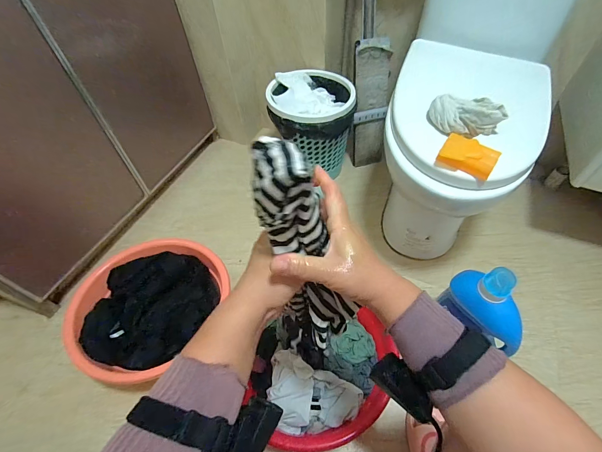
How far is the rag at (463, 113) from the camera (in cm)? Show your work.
Opposite edges: (427, 112), (507, 118)
Physical size ≈ 16.4 cm
Apparent size = √((507 - 427)² + (118 - 112)²) = 80 px
Focal length ≈ 310 px
Distance = focal length × physical size / apparent size = 310 × 16.4 / 80 = 63.5 cm
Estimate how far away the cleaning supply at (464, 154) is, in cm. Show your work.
Opposite edges: (441, 146), (494, 166)
Physical size ≈ 10.5 cm
Apparent size = √((494 - 441)² + (166 - 146)²) = 57 px
Distance = focal length × physical size / apparent size = 310 × 10.5 / 57 = 57.1 cm
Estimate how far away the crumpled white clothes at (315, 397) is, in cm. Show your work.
Opposite edges: (266, 393), (362, 393)
Physical size ≈ 19.9 cm
Apparent size = 362 - 266 = 96 px
Distance = focal length × physical size / apparent size = 310 × 19.9 / 96 = 64.3 cm
